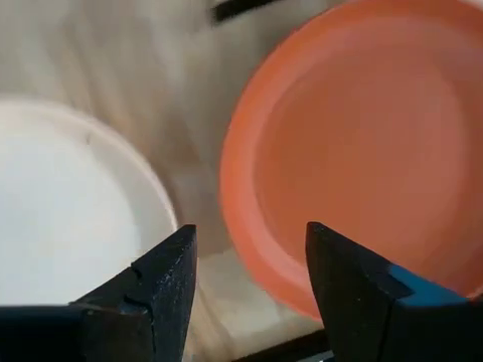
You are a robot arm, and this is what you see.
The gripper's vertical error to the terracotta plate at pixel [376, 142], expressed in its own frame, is 0.7 centimetres up.
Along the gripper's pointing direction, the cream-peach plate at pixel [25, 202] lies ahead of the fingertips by 9.8 centimetres.
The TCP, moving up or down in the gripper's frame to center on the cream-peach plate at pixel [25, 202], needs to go 3.2 centimetres down.
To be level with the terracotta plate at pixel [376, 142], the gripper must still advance 10.6 centimetres.
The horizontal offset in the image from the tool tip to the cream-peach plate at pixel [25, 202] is 13.9 centimetres to the left.
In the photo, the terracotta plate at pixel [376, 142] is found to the right of the gripper.
